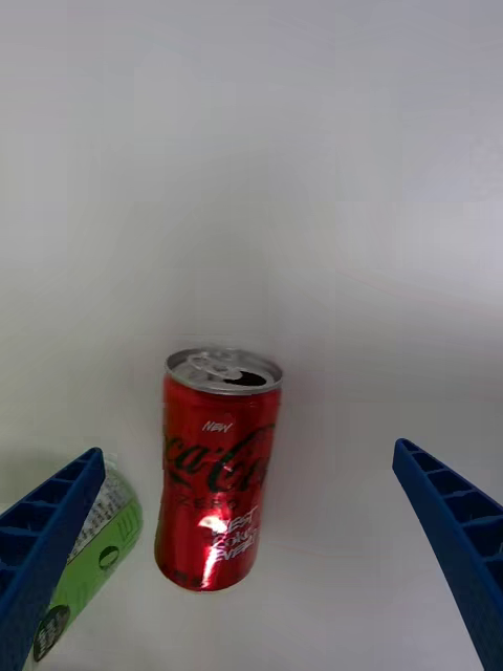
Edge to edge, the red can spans 4.5 centimeters.
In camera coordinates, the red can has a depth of 16.6 centimeters.
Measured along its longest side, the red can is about 11.2 centimeters.
